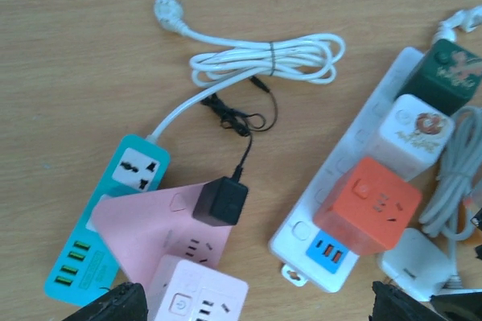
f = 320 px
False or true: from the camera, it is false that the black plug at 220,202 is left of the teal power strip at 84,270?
true

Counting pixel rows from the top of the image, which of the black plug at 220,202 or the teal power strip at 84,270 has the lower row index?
the black plug

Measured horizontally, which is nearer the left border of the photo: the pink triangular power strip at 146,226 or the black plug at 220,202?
the pink triangular power strip

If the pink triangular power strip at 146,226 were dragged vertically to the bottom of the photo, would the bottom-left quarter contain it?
yes

